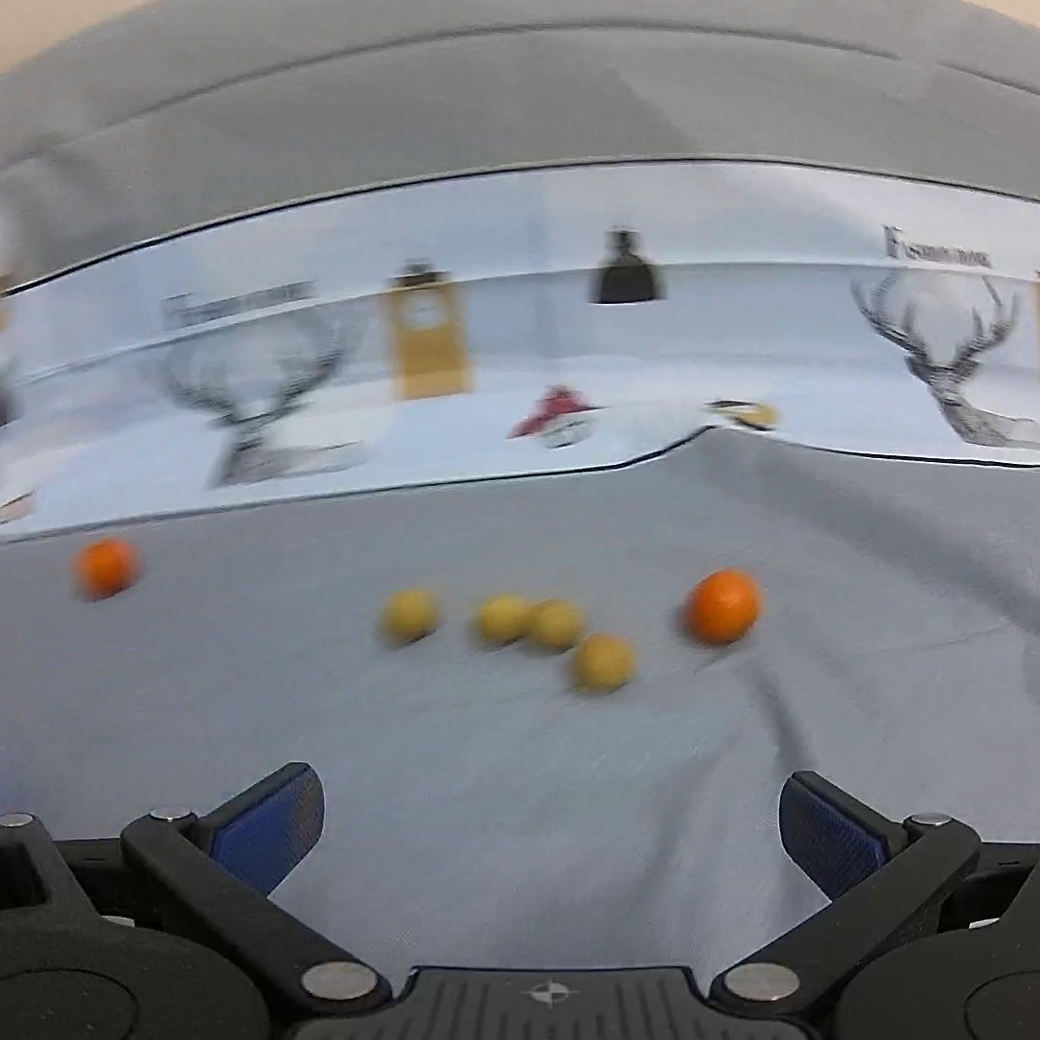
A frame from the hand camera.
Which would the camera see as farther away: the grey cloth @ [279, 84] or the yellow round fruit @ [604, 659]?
the grey cloth
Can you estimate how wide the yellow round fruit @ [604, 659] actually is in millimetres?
29mm
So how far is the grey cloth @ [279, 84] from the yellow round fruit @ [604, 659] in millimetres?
517mm
